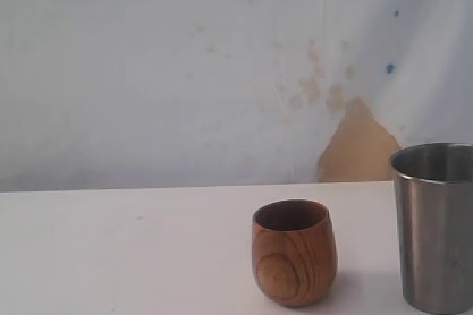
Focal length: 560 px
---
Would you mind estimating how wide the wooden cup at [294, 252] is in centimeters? 7.0
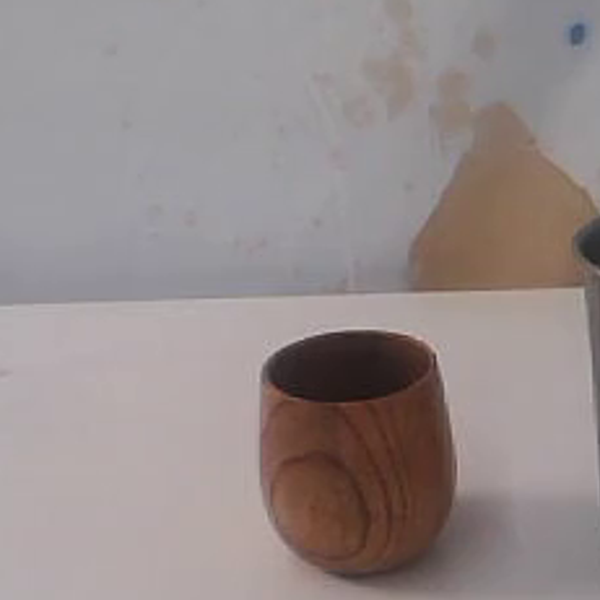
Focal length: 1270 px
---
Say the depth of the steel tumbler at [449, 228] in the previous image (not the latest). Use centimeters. 40.8
